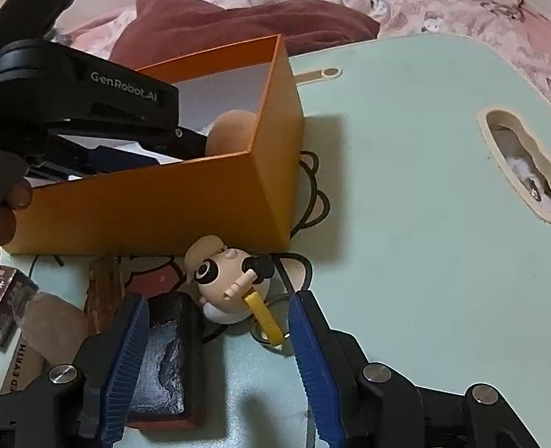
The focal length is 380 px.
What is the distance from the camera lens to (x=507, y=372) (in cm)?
12.7

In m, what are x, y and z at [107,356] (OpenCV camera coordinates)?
(-0.038, 0.031, 0.077)

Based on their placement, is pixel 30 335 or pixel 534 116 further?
pixel 534 116

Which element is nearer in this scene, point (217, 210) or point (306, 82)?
point (217, 210)

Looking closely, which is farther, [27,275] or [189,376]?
[27,275]

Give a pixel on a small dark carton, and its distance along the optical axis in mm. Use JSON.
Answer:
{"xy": [0, 306], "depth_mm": 197}

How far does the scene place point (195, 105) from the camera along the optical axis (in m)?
0.276

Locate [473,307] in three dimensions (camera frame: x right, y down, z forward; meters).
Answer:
(0.091, 0.038, 0.151)

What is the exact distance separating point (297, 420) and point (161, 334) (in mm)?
68

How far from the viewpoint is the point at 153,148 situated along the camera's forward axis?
0.604 feet

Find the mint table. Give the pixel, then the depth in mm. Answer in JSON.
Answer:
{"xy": [430, 217], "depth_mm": 189}

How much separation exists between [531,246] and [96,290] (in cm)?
23.8

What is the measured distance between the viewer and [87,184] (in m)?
0.175

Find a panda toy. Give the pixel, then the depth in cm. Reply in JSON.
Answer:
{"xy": [226, 278], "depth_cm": 15.7}

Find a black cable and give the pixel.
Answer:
(310,268)

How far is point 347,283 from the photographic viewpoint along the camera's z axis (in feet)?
0.583

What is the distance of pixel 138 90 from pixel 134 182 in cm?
4.7

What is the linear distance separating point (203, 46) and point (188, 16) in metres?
0.088

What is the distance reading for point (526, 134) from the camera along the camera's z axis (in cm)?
20.5

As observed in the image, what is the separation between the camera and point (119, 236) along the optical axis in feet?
0.684

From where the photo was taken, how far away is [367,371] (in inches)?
3.17
